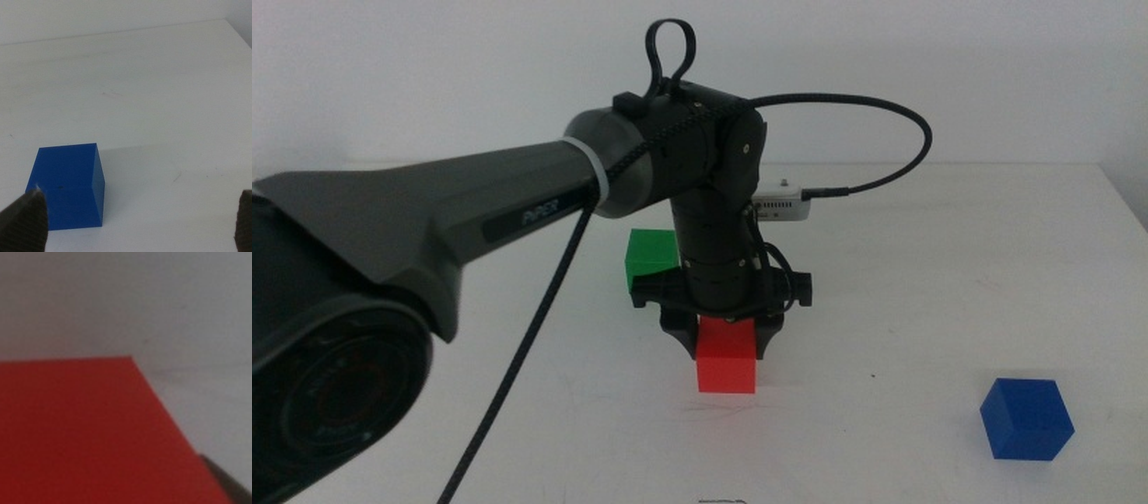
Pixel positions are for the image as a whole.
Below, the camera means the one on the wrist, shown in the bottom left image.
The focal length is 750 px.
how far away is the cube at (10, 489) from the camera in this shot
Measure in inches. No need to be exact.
Around 4 inches

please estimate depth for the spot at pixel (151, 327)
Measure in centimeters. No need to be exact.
Around 17 centimeters

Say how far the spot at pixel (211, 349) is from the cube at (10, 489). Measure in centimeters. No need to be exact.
Around 9 centimeters

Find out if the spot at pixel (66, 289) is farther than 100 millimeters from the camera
Yes

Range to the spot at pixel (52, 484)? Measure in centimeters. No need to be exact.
Around 10 centimeters

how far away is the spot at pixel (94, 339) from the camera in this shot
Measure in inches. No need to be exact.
Around 6 inches

